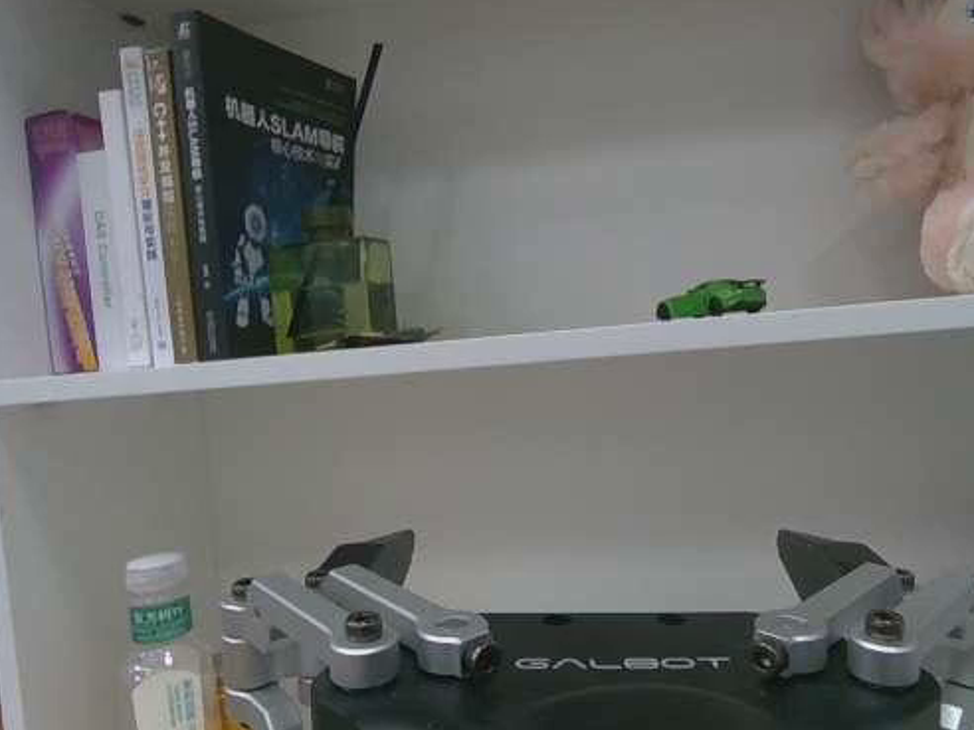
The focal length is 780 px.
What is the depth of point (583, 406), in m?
0.714
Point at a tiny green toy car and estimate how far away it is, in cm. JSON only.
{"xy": [713, 301], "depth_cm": 50.1}
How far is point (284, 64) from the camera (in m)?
0.648
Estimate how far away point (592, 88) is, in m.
0.697
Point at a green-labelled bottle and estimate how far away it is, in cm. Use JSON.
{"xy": [169, 693], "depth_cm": 55.0}
